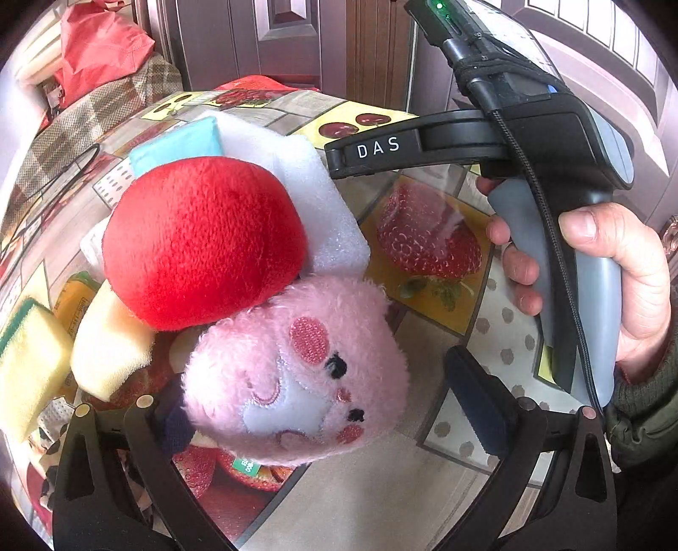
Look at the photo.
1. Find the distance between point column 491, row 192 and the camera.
~4.2 inches.
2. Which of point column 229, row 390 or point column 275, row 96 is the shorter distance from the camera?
Point column 229, row 390.
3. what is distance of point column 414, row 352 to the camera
~4.3 inches.
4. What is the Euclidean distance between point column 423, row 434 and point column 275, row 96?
~15.3 inches.
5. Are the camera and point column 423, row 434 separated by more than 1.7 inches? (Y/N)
Y.
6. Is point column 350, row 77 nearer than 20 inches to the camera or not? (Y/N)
Y.
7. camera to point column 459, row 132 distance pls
~2.9 inches.
